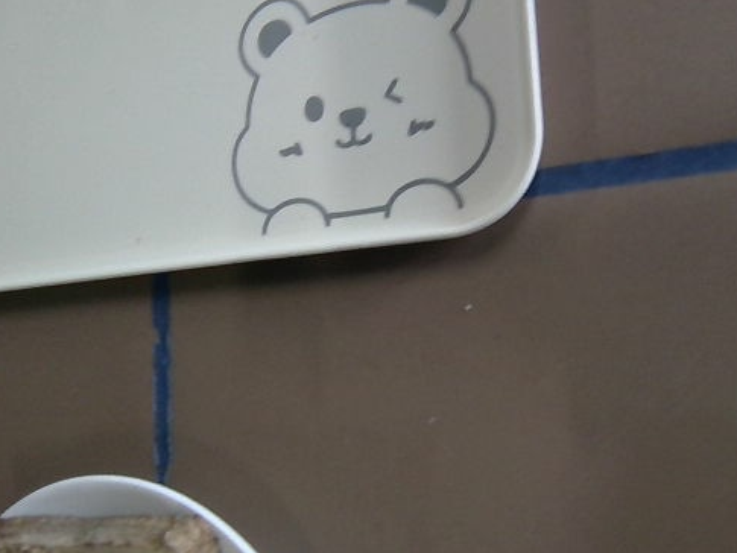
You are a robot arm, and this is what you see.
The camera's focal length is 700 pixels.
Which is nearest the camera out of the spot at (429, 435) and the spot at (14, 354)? The closer one is the spot at (429, 435).
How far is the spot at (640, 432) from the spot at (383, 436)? 0.093 m or so.
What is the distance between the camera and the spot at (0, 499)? About 0.347 m from the camera.
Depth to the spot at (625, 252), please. 0.239 m or so.
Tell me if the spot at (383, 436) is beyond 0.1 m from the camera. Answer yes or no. Yes
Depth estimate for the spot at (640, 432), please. Its depth is about 0.233 m.
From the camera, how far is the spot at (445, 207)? About 0.263 m from the camera.
